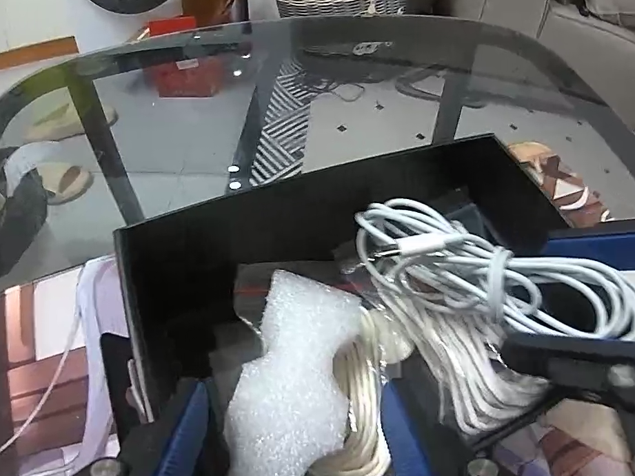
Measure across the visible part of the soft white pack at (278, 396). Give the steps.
Physical size ≈ 3.8 cm
Edge pixels: (238, 383), (347, 420)
Size in pixels = sqrt((347 - 238)^2 + (420 - 383)^2) = 115 px
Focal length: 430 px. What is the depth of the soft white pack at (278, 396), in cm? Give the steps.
Depth = focal length * physical size / size in pixels = 430 * 3.8 / 115 = 14.2 cm
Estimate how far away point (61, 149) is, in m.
0.359
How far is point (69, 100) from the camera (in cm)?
40.5
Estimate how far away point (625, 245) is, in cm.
11.6
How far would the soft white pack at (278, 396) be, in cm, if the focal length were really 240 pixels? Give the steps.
Depth = focal length * physical size / size in pixels = 240 * 3.8 / 115 = 7.9 cm
